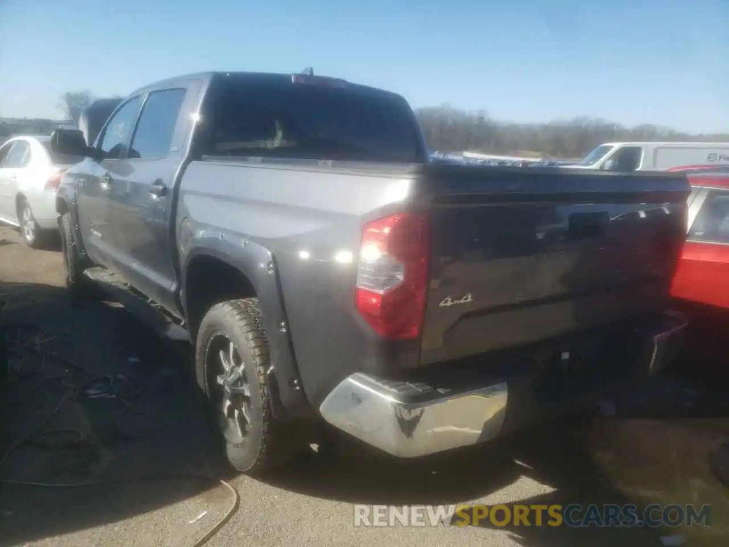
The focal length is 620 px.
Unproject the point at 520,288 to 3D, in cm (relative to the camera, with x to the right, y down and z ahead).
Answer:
(64, 6, 254)

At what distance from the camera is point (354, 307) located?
7.56ft

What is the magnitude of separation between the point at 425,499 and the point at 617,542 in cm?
90

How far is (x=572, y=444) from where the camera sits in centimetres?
374

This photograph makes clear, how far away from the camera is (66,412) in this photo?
3.84 m

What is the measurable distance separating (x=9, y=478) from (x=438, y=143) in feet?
14.4

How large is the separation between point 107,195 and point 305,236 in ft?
9.22

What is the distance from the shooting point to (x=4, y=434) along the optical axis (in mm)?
3545

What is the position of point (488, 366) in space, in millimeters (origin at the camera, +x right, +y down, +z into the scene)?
(506, 381, 2549)

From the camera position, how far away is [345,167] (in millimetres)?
2545

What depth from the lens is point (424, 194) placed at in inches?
85.7

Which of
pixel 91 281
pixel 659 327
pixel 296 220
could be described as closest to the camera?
pixel 296 220

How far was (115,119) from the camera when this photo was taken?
5.26m

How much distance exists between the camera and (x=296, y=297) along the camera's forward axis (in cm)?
254

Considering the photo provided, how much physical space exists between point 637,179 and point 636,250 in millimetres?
338

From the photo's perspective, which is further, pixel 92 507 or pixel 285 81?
pixel 285 81

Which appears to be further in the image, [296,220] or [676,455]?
[676,455]

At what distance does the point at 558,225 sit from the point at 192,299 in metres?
2.03

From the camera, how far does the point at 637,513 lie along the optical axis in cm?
307

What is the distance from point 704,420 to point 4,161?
1009cm

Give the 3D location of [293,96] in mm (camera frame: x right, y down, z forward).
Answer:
(-467, -1168, 4105)

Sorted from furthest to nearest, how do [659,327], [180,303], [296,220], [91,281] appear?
[91,281], [180,303], [659,327], [296,220]

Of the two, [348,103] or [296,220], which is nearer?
[296,220]
